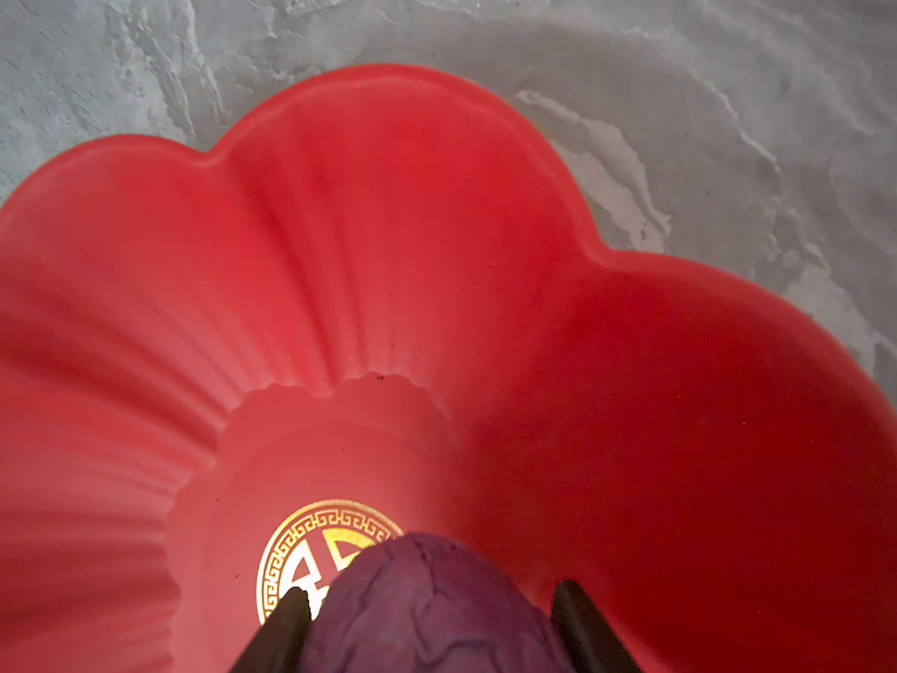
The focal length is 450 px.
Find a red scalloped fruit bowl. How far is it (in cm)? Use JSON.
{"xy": [337, 309], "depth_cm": 13.1}
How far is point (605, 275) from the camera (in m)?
0.084
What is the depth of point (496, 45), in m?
0.138
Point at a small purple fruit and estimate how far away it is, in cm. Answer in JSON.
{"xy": [435, 666], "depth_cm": 6.8}
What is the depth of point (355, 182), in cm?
10.6
